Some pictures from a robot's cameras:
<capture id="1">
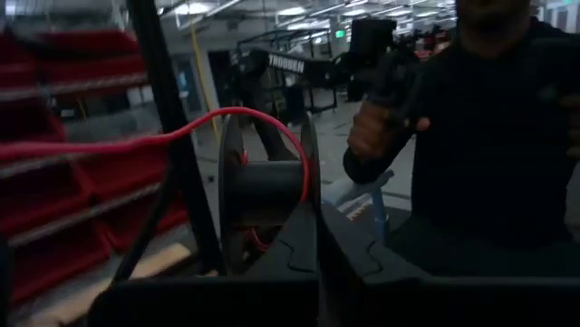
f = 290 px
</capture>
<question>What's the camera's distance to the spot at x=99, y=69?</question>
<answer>1.59 m</answer>
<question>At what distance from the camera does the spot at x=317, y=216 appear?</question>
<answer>0.09 m</answer>
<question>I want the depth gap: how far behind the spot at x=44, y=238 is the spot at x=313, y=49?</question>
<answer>3.55 m</answer>
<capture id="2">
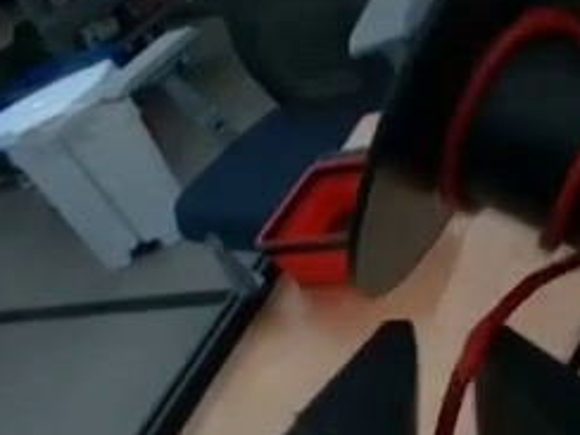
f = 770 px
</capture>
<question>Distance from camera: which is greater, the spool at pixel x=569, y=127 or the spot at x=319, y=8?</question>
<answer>the spot at x=319, y=8</answer>
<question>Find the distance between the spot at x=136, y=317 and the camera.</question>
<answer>2.42 m</answer>
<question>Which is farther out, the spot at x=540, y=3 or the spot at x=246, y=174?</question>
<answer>the spot at x=246, y=174</answer>
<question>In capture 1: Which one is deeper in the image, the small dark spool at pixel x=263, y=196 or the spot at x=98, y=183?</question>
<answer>the spot at x=98, y=183</answer>
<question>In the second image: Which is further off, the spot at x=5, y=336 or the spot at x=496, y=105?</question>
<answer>the spot at x=5, y=336</answer>
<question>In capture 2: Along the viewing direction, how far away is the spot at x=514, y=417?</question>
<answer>0.08 m</answer>
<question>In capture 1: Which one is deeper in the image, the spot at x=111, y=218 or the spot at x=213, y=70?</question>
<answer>the spot at x=213, y=70</answer>
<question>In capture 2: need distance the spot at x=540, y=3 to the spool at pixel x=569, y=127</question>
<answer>0.02 m</answer>
